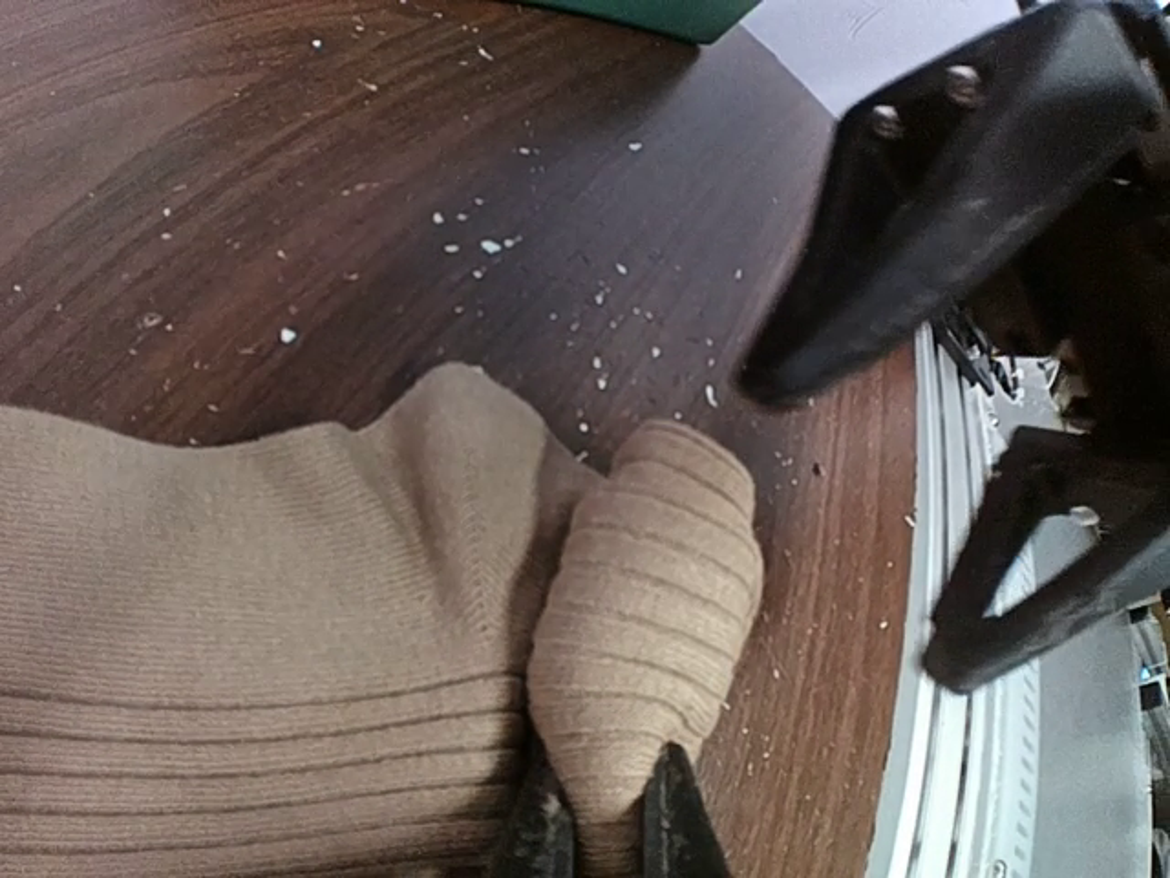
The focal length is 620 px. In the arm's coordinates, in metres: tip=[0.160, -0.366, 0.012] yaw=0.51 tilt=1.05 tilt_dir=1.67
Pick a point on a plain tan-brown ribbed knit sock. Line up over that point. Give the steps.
Plain tan-brown ribbed knit sock: pixel (265, 641)
Where the gripper would land: (607, 770)
Gap right in the picture ≈ -0.055 m
Gap up in the picture ≈ 0.014 m
Picture right, in the arm's axes = (cos(yaw), sin(yaw)) = (cos(0.51), sin(0.51)) = (0.873, 0.488)
Picture up, in the arm's axes = (-sin(yaw), cos(yaw)) = (-0.488, 0.873)
Move = gap right × picture right + gap up × picture up = -0.055 × (0.873, 0.488) + 0.014 × (-0.488, 0.873) = (-0.055, -0.015) m
New position = tip + move = (0.160, -0.366) + (-0.055, -0.015) = (0.105, -0.381) m
Length of the move = √((-0.055)² + (-0.015)²) = 0.057 m
Lined up already (within 0.02 m)? 0.057 ≥ 0.02, so no
